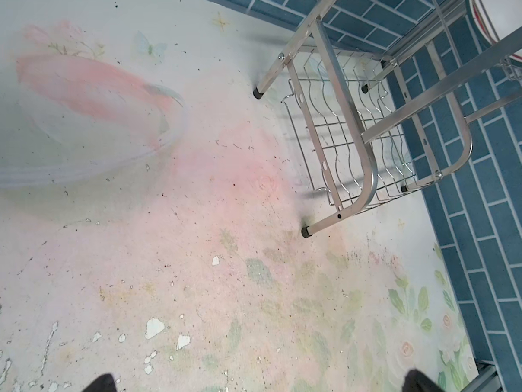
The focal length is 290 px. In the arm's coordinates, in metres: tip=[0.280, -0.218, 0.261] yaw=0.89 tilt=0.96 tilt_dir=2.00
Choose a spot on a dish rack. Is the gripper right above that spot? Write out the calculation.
Dish rack: at (348, 121)
Going straight down, the gripper lands at: (128, 342)
Offset right in the image ≈ 0.180 m
Offset up in the image ≈ 0.222 m
Image right, in the arm's axes = (cos(yaw), sin(yaw)) = (cos(0.89), sin(0.89)) = (0.629, 0.777)
Image up, in the arm's axes = (-sin(yaw), cos(yaw)) = (-0.777, 0.629)
Move = offset right × image right + offset up × image up = 0.180 × (0.629, 0.777) + 0.222 × (-0.777, 0.629) = (-0.059, 0.279) m
Goal = tip + move = (0.280, -0.218) + (-0.059, 0.279) = (0.221, 0.061) m
Length of the move = √((-0.059)² + 0.279²) = 0.285 m
Lined up (within 0.02 m)? 0.285 ≥ 0.02, so no
